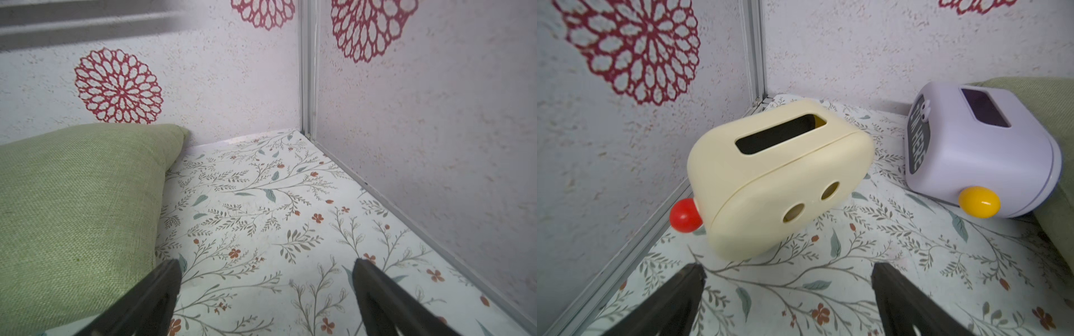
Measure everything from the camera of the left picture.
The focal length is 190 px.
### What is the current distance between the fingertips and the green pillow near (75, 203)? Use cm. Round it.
Around 22 cm.

